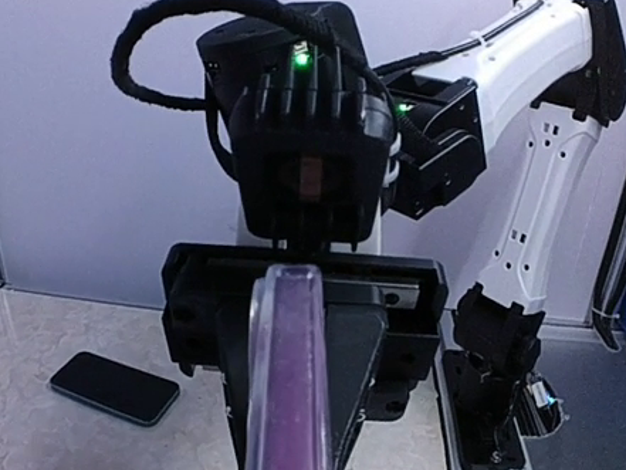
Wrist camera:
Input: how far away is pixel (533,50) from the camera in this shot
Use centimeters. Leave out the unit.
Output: 32.5
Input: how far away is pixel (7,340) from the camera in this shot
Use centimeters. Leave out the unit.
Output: 57.6
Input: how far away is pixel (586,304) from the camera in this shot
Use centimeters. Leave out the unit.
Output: 70.6
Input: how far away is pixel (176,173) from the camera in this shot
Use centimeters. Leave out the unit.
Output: 68.6
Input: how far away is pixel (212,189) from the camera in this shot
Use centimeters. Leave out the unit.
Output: 69.1
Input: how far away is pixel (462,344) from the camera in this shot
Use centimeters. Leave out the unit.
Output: 49.4
